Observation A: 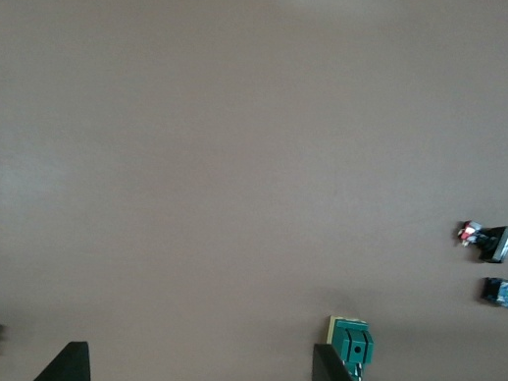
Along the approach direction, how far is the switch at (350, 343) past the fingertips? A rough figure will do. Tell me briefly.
Still 299 mm.
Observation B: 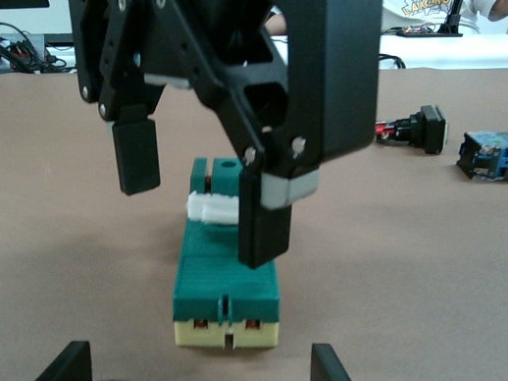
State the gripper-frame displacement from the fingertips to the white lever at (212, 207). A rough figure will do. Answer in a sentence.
5 mm to the right, 67 mm up and 13 mm forward to get there.
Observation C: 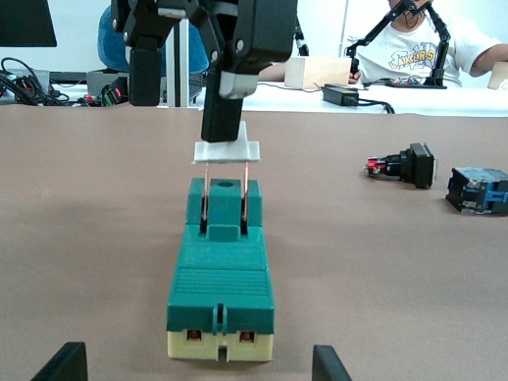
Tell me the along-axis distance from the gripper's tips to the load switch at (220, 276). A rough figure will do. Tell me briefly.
Approx. 6 mm.
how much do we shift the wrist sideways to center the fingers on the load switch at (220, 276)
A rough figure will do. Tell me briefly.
8 mm to the right, more or less.
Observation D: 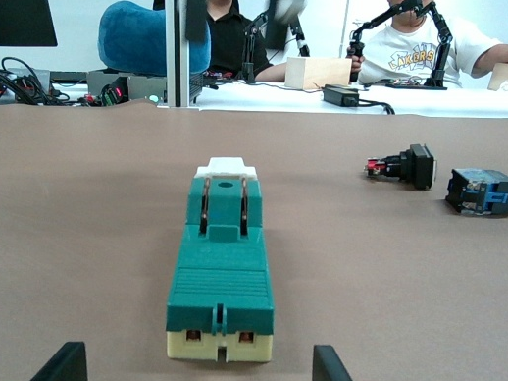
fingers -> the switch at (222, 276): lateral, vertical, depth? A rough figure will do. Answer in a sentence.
Go 9 mm to the right, 38 mm up and 6 mm forward.
